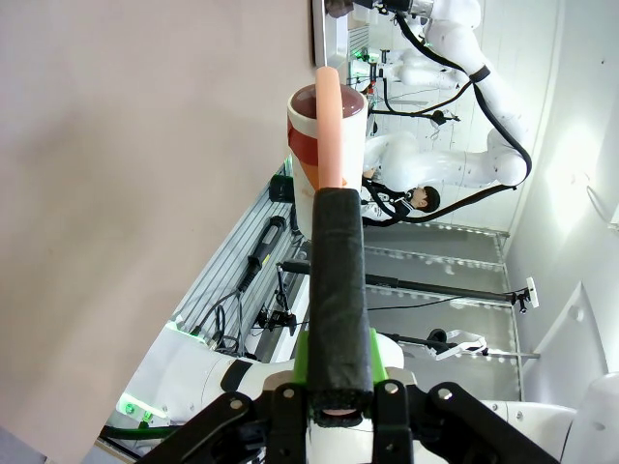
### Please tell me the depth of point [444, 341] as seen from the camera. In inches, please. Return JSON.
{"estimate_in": 61.7}

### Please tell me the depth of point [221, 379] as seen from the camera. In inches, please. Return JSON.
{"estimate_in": 16.4}

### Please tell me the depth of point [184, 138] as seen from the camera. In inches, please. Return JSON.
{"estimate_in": 13.1}

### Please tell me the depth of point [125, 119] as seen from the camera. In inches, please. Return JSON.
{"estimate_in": 9.7}

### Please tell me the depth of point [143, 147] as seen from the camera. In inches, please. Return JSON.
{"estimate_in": 10.9}

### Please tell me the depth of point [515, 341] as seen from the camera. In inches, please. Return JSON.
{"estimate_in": 116.6}

